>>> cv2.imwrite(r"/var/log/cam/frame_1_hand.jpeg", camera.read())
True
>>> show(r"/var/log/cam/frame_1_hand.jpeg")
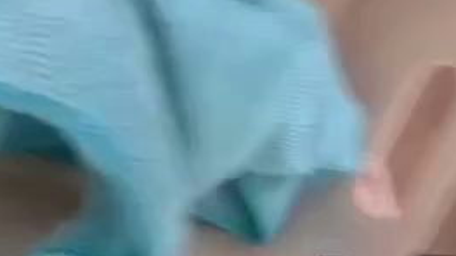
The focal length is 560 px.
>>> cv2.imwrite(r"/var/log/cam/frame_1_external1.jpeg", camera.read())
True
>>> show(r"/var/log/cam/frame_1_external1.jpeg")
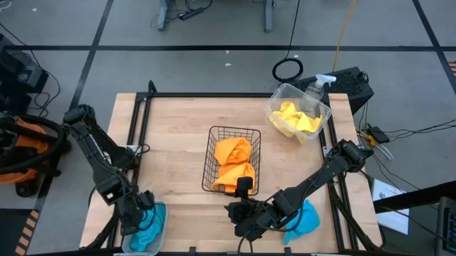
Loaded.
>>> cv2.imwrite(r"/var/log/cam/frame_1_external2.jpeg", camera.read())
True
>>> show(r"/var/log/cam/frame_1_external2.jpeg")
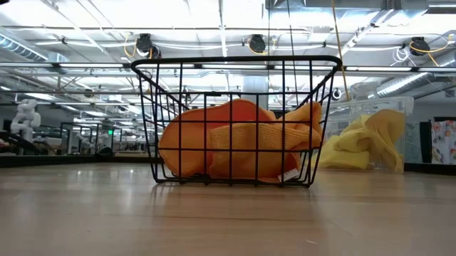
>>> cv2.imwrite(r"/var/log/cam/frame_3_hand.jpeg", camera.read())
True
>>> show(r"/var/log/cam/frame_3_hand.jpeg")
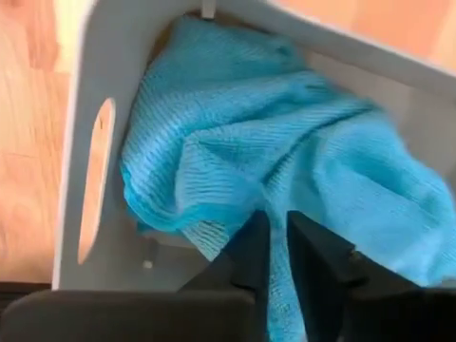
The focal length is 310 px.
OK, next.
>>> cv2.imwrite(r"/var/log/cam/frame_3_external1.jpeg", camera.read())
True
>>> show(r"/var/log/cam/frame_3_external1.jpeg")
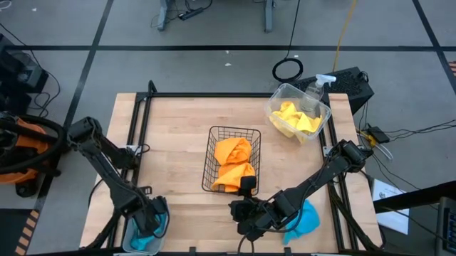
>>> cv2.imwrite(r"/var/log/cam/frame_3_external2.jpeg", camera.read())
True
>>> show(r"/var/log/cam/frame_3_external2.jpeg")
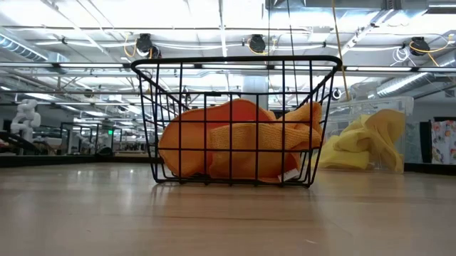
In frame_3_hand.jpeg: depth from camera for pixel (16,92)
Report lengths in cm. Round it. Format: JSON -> {"value_cm": 14}
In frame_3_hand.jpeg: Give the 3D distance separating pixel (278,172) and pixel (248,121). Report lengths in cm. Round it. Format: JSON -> {"value_cm": 2}
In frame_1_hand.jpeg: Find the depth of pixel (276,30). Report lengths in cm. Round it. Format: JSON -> {"value_cm": 17}
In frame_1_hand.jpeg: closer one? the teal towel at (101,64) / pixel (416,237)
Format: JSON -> {"value": "teal towel at (101,64)"}
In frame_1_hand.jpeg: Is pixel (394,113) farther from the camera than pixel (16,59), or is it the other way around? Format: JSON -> {"value": "pixel (394,113)"}
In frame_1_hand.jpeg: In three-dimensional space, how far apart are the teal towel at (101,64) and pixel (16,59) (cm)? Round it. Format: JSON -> {"value_cm": 2}
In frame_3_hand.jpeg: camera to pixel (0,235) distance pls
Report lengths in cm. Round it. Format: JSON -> {"value_cm": 17}
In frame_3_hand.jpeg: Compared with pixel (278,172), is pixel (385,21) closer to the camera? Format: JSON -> {"value": false}
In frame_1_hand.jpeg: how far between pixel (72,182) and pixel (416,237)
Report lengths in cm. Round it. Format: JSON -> {"value_cm": 12}
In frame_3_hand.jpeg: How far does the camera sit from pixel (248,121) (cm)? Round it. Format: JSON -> {"value_cm": 12}
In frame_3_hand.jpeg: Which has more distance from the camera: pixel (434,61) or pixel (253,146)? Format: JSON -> {"value": "pixel (434,61)"}
